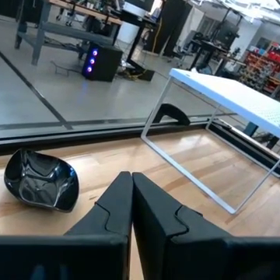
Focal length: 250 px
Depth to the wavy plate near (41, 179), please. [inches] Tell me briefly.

Estimated at 11.8 inches.

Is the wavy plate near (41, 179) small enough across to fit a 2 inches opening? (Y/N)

N

